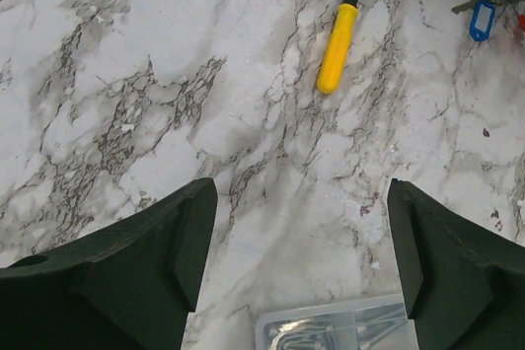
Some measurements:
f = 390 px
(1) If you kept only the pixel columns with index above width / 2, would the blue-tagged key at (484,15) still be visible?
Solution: Yes
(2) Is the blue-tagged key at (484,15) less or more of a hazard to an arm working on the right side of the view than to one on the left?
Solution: More
